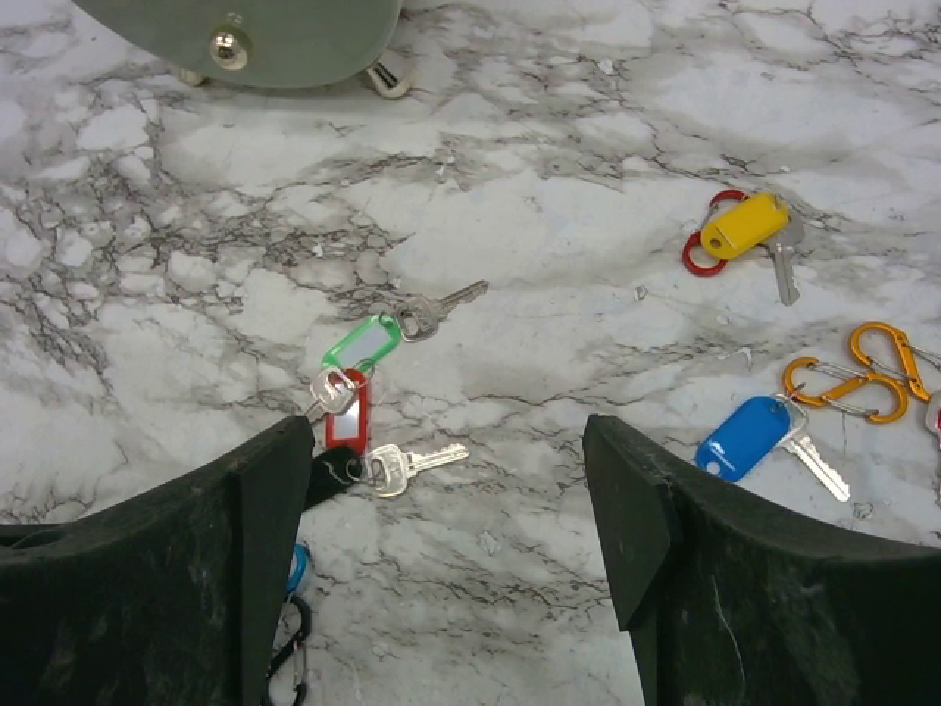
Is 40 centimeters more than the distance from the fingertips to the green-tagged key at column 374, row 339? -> Yes
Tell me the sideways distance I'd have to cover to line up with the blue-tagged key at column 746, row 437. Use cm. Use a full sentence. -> The side offset from the fingertips to the blue-tagged key at column 746, row 437 works out to 13.1 centimeters to the right.
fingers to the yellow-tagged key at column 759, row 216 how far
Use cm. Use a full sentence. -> The Euclidean distance from the gripper fingertips to the yellow-tagged key at column 759, row 216 is 22.0 centimeters.
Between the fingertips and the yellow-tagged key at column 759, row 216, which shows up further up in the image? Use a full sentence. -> In the image, the yellow-tagged key at column 759, row 216 appears further up.
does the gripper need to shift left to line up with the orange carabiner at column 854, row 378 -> No
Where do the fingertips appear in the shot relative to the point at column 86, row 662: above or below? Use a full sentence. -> The fingertips appear above the point at column 86, row 662 in the shot.
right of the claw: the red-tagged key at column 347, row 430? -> No
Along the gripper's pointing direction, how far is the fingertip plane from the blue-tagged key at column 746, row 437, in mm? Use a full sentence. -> The gripper's remaining advance to be level with the blue-tagged key at column 746, row 437 is 54 millimeters.
